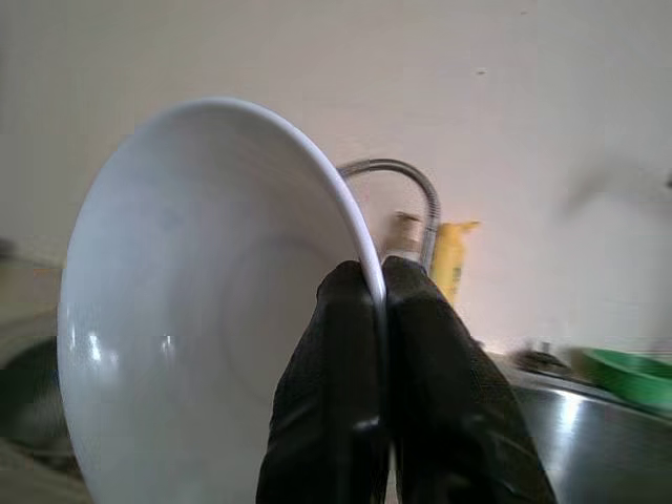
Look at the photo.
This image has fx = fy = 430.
range to the bowl at (198, 305):
164 millimetres
the spot at pixel (214, 163) depth (from camera):
137 millimetres
depth order the spot at pixel (179, 298) vs the spot at pixel (277, 422) - farther:
the spot at pixel (179, 298)
the spot at pixel (227, 318) vs the spot at pixel (600, 421) closest:
the spot at pixel (227, 318)
the spot at pixel (529, 385) depth:
572 millimetres
line length the spot at pixel (179, 298) to the spot at pixel (600, 421):
590 millimetres
depth reading for the spot at pixel (234, 120):
116 millimetres
